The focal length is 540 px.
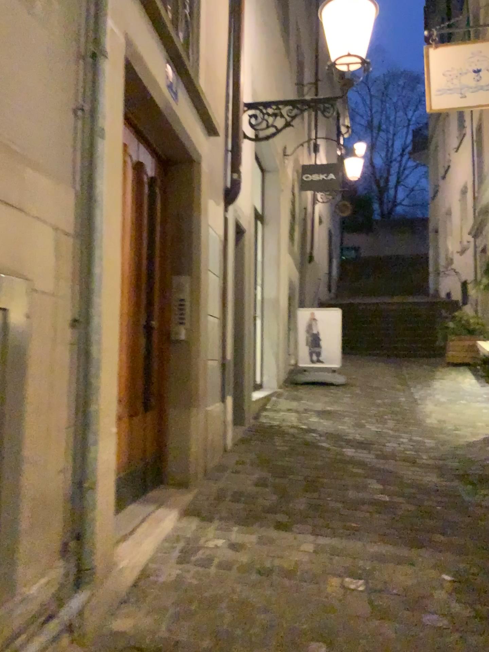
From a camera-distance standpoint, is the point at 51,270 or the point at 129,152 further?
the point at 129,152

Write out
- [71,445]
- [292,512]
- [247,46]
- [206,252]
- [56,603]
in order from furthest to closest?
[247,46]
[206,252]
[292,512]
[71,445]
[56,603]

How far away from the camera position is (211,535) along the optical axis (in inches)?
108

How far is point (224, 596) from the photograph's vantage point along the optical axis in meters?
2.20

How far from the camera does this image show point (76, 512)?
181 cm

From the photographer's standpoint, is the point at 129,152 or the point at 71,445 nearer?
the point at 71,445

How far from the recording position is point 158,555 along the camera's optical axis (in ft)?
8.24

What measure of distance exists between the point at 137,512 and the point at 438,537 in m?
1.56

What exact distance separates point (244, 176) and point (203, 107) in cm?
117

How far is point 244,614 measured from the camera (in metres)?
2.08

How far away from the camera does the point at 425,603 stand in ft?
7.22

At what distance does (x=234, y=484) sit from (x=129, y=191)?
76.5 inches

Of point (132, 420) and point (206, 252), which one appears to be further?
point (206, 252)

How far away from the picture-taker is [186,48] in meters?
3.47

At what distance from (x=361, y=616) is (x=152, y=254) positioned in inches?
87.6

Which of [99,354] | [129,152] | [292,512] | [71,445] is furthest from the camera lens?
[292,512]

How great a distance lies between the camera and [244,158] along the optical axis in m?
4.75

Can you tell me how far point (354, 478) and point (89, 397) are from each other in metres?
2.37

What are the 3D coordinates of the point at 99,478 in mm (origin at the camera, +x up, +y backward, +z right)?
(-566, -1921, -510)

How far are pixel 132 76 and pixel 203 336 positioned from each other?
5.67 feet

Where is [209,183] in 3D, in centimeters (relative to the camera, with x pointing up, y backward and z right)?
(96, -383, -24)

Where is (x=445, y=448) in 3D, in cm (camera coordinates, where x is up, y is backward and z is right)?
(-107, -450, 168)

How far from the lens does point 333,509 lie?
315cm
